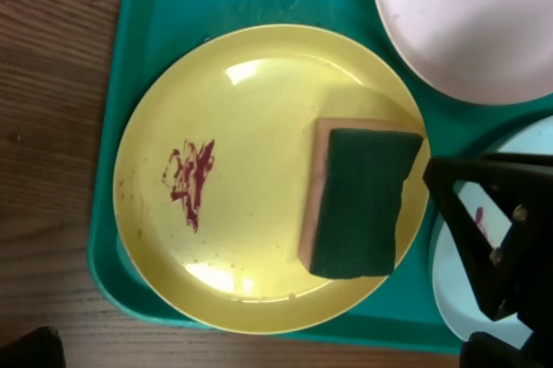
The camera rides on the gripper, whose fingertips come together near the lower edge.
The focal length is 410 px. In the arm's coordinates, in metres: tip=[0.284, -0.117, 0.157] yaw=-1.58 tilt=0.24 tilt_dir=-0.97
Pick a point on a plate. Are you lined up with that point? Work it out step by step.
Plate: pixel (214, 152)
Where the gripper would land: (207, 176)
Offset right in the picture ≈ 0.005 m
Offset up in the picture ≈ 0.014 m
Picture right, in the arm's axes = (cos(yaw), sin(yaw)) = (cos(-1.58), sin(-1.58)) = (-0.009, -1.000)
Picture up, in the arm's axes = (-sin(yaw), cos(yaw)) = (1.000, -0.009)
Move = offset right × picture right + offset up × picture up = 0.005 × (-0.009, -1.000) + 0.014 × (1.000, -0.009) = (0.014, -0.005) m
Target = tip + move = (0.284, -0.117) + (0.014, -0.005) = (0.298, -0.122) m
Length of the move = √(0.014² + (-0.005)²) = 0.015 m
Lined up (within 0.02 m)? 0.015 < 0.02, so yes
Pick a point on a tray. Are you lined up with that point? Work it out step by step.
Tray: pixel (180, 9)
Where the gripper would land: (207, 176)
Offset right in the picture ≈ -0.012 m
Offset up in the picture ≈ 0.091 m
Picture right, in the arm's axes = (cos(yaw), sin(yaw)) = (cos(-1.58), sin(-1.58)) = (-0.009, -1.000)
Picture up, in the arm's axes = (-sin(yaw), cos(yaw)) = (1.000, -0.009)
Move = offset right × picture right + offset up × picture up = -0.012 × (-0.009, -1.000) + 0.091 × (1.000, -0.009) = (0.091, 0.011) m
Target = tip + move = (0.284, -0.117) + (0.091, 0.011) = (0.375, -0.106) m
Length of the move = √(0.091² + 0.011²) = 0.092 m
Lined up (within 0.02 m)? 0.092 ≥ 0.02, so no
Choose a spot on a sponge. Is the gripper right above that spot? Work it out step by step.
Sponge: pixel (367, 149)
Where the gripper would land: (207, 176)
Offset right in the picture ≈ 0.085 m
Offset up in the picture ≈ 0.021 m
Picture right, in the arm's axes = (cos(yaw), sin(yaw)) = (cos(-1.58), sin(-1.58)) = (-0.009, -1.000)
Picture up, in the arm's axes = (-sin(yaw), cos(yaw)) = (1.000, -0.009)
Move = offset right × picture right + offset up × picture up = 0.085 × (-0.009, -1.000) + 0.021 × (1.000, -0.009) = (0.020, -0.085) m
Target = tip + move = (0.284, -0.117) + (0.020, -0.085) = (0.304, -0.202) m
Length of the move = √(0.020² + (-0.085)²) = 0.087 m
Lined up (within 0.02 m)? 0.087 ≥ 0.02, so no
